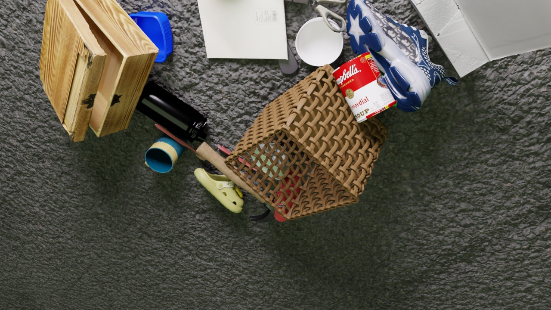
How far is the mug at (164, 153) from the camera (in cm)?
112.8
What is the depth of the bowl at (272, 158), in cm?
106.9
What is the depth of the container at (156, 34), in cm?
96.5
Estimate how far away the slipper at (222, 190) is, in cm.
117.5
